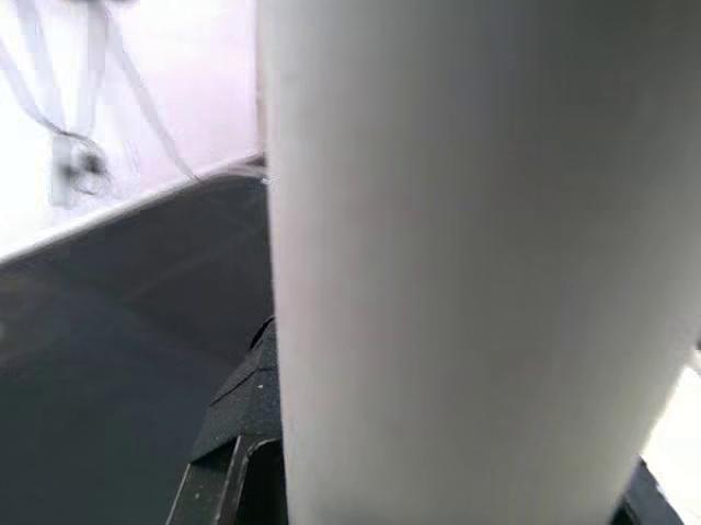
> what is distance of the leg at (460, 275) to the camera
4.4 cm
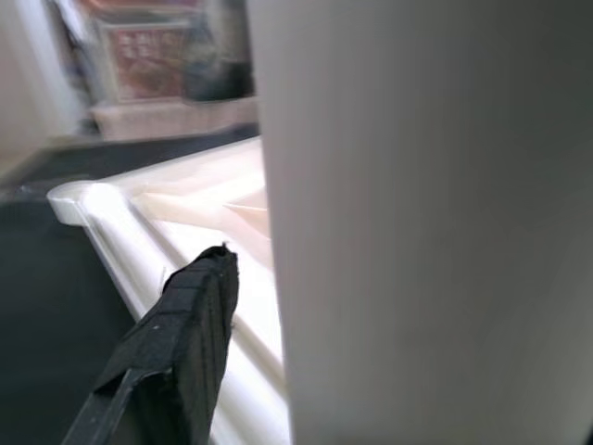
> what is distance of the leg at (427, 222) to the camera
4.8 cm
